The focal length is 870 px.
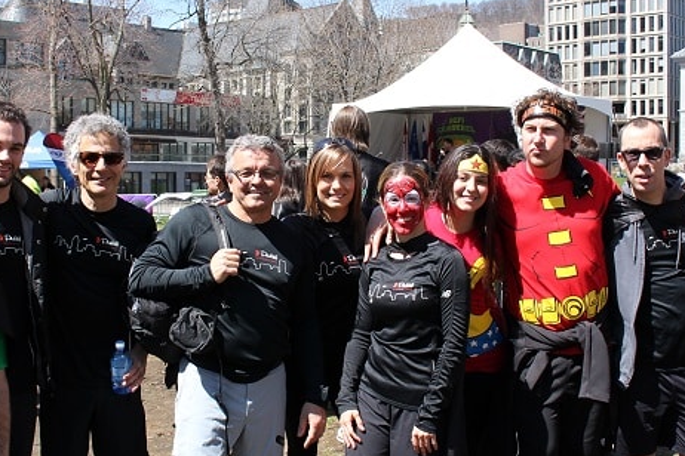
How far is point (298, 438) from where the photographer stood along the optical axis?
3959mm

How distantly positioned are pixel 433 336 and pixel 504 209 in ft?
2.44

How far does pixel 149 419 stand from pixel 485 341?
13.2 feet

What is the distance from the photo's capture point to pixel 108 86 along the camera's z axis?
4369 centimetres

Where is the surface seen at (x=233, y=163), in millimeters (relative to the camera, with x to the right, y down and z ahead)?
(-449, -265, 3577)

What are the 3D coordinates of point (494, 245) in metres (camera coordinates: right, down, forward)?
(0.68, 0.08, 3.89)

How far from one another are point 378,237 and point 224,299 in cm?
74

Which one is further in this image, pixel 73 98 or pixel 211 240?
pixel 73 98

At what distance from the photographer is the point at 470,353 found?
151 inches

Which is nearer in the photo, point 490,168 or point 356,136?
point 490,168

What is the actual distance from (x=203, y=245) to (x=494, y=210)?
1.30 meters

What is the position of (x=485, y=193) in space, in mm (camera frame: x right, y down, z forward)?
(627, -152, 3822)

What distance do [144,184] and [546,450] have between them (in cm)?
6693

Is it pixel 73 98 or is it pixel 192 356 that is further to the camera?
pixel 73 98

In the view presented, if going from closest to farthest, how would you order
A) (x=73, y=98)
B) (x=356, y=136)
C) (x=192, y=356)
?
(x=192, y=356)
(x=356, y=136)
(x=73, y=98)

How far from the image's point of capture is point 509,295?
393cm

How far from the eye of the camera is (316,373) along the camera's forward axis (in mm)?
3795

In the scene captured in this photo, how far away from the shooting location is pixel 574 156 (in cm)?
406

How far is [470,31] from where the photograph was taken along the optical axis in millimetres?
12100

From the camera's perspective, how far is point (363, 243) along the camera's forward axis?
4.20m

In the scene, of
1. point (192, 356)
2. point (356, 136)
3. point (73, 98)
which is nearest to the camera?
point (192, 356)

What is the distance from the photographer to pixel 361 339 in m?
3.73

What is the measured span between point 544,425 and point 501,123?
8758mm
